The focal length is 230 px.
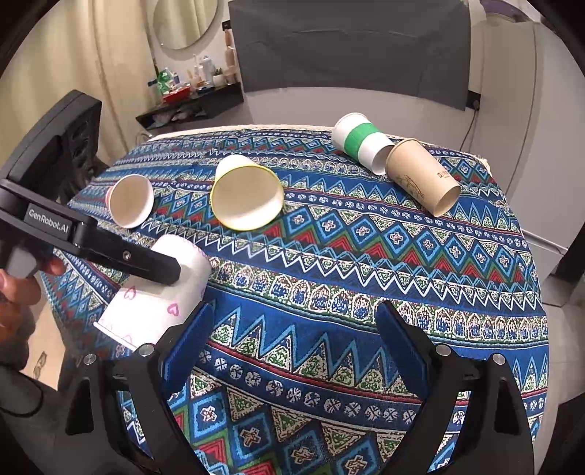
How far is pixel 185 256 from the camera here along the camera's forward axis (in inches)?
5.85

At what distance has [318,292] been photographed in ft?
0.607

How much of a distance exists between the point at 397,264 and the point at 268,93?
118.4 cm

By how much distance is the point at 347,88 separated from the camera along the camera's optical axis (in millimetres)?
851

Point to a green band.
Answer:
(358, 140)

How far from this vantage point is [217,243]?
0.768ft

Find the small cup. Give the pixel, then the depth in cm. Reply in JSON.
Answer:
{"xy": [129, 198], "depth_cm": 26.1}

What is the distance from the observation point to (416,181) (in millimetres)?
222

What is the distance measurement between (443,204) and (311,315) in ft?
0.675

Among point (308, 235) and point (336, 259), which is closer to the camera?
point (336, 259)

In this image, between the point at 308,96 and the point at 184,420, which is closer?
the point at 184,420

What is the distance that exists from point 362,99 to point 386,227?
0.943 metres

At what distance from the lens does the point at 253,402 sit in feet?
0.418

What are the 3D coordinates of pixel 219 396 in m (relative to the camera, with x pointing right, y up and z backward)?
(-0.053, -0.112, -0.131)

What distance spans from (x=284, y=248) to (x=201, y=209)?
0.459 ft

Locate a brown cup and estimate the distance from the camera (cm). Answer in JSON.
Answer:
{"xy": [421, 175], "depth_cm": 21.6}

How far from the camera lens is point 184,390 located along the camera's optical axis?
132mm

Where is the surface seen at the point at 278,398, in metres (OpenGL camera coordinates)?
(-0.009, -0.107, -0.129)

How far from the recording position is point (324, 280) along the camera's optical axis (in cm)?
19.1

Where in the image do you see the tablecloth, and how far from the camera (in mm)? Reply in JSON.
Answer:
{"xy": [366, 263], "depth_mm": 198}

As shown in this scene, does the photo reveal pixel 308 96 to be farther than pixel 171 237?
Yes
